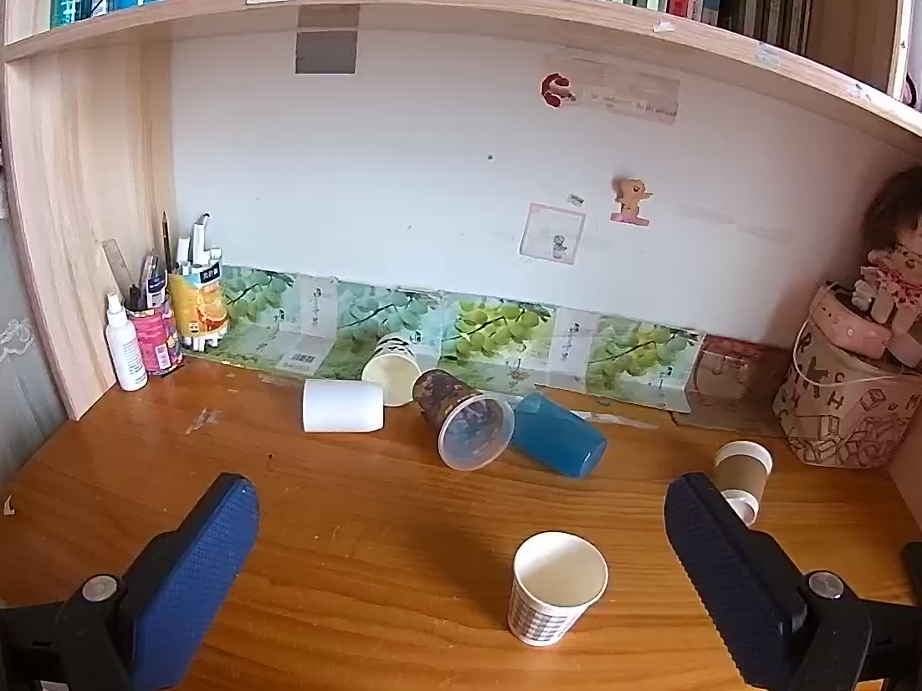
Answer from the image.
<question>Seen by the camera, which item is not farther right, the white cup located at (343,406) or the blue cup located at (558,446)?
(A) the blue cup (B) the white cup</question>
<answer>(B)</answer>
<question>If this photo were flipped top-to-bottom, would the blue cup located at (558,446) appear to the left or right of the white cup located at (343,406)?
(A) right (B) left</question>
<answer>(A)</answer>
